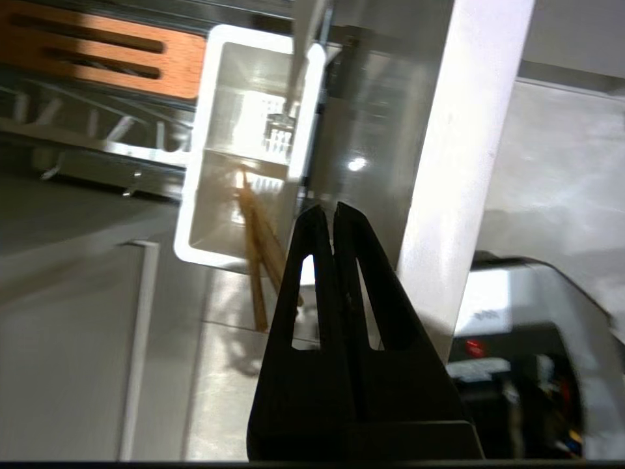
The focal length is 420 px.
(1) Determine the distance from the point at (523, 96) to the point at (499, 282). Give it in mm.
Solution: 465 millimeters
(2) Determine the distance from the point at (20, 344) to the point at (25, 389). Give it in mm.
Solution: 33 millimeters
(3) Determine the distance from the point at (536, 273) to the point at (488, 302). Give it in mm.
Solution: 75 millimeters
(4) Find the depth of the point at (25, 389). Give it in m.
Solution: 0.282 meters
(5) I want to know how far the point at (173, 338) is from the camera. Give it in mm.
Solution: 628 millimeters
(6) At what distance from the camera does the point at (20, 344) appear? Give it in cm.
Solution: 27.6 centimeters
